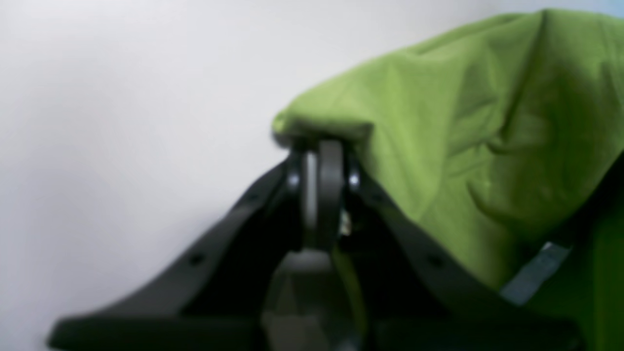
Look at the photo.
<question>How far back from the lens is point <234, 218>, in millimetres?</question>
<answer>77</answer>
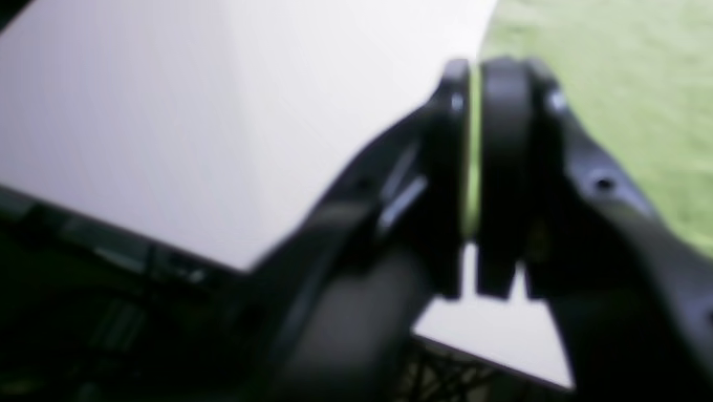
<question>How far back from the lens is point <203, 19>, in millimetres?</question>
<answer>304</answer>
